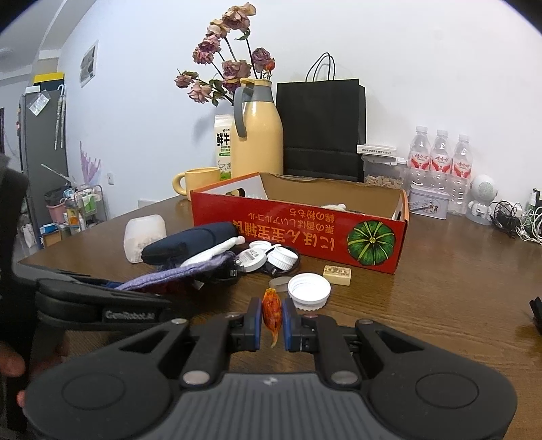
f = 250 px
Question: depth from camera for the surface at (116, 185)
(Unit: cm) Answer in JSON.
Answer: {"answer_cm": 143.6}

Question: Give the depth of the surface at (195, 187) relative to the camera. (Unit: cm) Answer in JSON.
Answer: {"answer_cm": 59.9}

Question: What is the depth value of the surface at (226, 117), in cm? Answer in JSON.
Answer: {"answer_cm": 69.9}

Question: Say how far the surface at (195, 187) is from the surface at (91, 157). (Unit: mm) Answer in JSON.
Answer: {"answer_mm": 1653}

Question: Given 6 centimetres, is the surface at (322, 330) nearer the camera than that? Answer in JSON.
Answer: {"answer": false}

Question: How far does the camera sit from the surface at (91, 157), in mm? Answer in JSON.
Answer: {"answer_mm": 1541}

